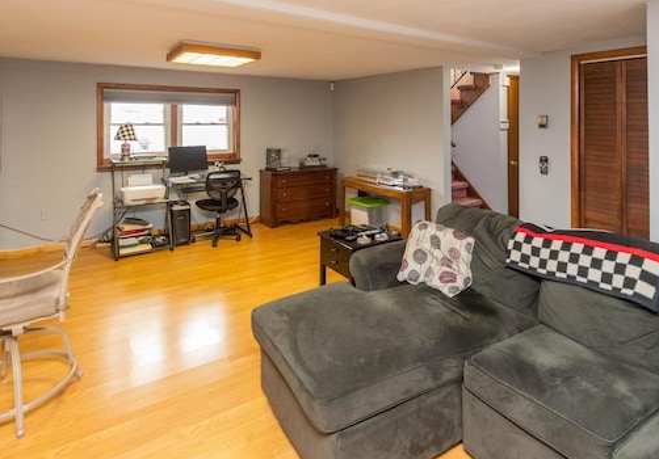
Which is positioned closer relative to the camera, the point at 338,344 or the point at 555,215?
the point at 338,344

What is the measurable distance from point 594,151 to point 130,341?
13.7 feet

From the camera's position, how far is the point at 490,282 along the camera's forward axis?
2449mm

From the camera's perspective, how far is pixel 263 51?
14.6 ft

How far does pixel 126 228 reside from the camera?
5.35 m

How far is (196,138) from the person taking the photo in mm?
6386

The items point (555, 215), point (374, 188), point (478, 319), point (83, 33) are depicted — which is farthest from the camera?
point (374, 188)

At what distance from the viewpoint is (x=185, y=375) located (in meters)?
2.73

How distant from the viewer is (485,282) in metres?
2.48

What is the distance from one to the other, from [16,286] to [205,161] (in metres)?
3.79

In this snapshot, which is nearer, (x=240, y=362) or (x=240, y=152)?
(x=240, y=362)

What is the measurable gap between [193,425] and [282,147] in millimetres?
5305

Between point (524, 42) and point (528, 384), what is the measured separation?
3.31 metres

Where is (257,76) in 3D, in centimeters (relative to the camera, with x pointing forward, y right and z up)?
(665, -105, 226)

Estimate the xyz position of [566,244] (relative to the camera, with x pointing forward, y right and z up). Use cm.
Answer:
(212, 116, -7)

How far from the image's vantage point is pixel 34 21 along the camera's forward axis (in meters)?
3.34

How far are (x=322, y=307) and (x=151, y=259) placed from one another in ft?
11.7

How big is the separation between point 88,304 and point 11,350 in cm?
162

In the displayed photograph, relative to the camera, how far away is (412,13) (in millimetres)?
2990

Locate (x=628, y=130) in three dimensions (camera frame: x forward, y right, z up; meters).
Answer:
(3.68, 2.57, 0.85)

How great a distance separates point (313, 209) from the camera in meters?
6.98

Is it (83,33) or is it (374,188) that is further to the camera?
(374,188)

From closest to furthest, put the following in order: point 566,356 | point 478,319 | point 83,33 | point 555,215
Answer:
point 566,356
point 478,319
point 83,33
point 555,215
